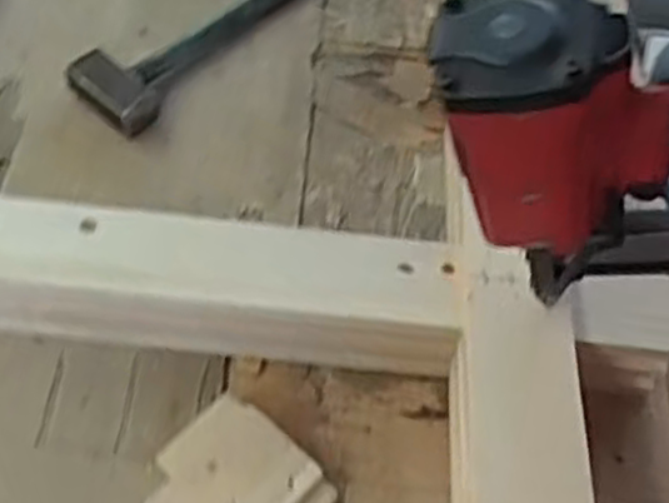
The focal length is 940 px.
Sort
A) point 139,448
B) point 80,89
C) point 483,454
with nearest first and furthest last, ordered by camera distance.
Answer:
point 483,454, point 139,448, point 80,89

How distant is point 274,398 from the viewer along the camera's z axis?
691 millimetres

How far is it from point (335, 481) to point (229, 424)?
0.084m

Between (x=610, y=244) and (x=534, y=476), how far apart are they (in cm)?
14.8

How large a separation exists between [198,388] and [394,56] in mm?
391

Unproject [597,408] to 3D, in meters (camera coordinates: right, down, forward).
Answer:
(0.189, 0.112, 0.695)

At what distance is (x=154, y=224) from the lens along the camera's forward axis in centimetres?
66.2

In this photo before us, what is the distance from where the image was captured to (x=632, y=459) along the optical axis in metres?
0.678

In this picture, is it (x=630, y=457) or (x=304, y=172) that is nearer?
(x=630, y=457)

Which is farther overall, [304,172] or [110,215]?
[304,172]

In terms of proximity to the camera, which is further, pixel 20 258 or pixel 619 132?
pixel 20 258

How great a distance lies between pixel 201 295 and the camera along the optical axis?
2.099ft

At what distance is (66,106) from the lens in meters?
0.819

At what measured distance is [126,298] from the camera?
0.639 m

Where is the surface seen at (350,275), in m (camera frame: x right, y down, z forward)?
(0.011, 0.017, 0.657)

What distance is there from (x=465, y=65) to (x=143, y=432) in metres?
0.350

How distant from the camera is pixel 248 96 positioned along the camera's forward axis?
83.7 centimetres

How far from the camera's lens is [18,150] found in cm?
78.6

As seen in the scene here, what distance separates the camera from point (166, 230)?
657 mm

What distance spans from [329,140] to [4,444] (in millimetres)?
368

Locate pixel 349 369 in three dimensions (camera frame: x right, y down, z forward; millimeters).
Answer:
(11, 86, 697)

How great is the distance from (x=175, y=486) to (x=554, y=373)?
25.7cm

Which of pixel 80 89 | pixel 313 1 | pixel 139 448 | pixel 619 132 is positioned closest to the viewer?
pixel 619 132
